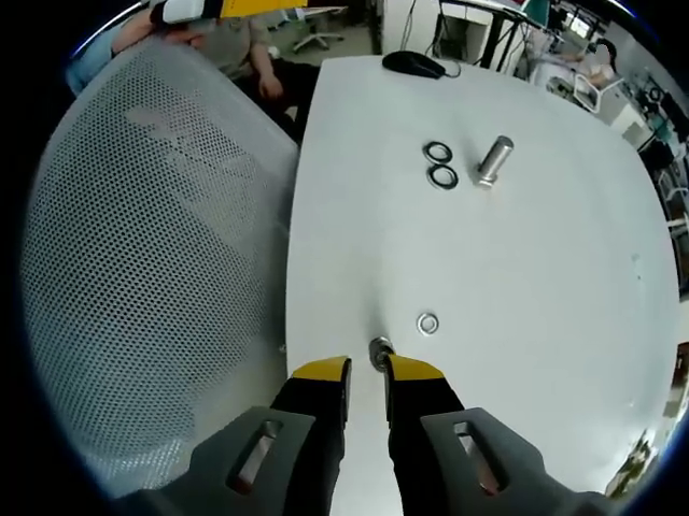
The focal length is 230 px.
Would you say the spot at pixel x=381, y=165 or the spot at pixel x=237, y=310 is farther from the camera?
the spot at pixel x=381, y=165
Which has the larger depth value, the spot at pixel x=492, y=91 or the spot at pixel x=423, y=176?
the spot at pixel x=492, y=91
What is the distance between the spot at pixel x=423, y=176 and the spot at pixel x=528, y=276, measured point to point? Give it in mm.
155 mm
Where along the depth axis is the spot at pixel x=528, y=276, counting from the camera? Give it in mm.
188 mm
what depth is the spot at pixel x=450, y=212 at
Give it in mm.
212 mm
Distance between the spot at pixel x=237, y=310 and the spot at pixel x=179, y=304 please
Give it in mm.
59 mm
What's the camera depth reading for the spot at pixel x=179, y=304? Give it in mm.
122 mm
